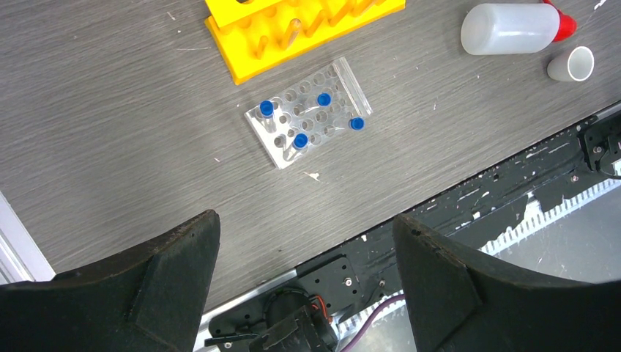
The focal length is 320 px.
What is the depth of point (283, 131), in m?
0.379
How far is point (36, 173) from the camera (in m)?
0.341
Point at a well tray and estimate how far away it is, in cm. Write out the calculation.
Location: (307, 111)
Edges: (262, 144), (360, 88)
Apparent size = sqrt((360 - 262)**2 + (144 - 88)**2) = 113 px
Physical size ~ 13.4 cm
Distance = focal length * physical size / apparent size = 320 * 13.4 / 113 = 37.9 cm
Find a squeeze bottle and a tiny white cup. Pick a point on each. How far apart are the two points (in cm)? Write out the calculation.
Squeeze bottle: pixel (509, 28), depth ~ 37.5 cm
Tiny white cup: pixel (573, 64), depth ~ 43.2 cm
Difference across the image ~ 12.8 cm
Depth difference = 43.2 - 37.5 = 5.7 cm
Total distance = sqrt(difference across the image**2 + depth difference**2) = sqrt(12.8**2 + 5.7**2) = 14.0 cm
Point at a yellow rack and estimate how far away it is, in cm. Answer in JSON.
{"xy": [293, 30], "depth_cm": 30.1}
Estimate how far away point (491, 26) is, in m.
0.372
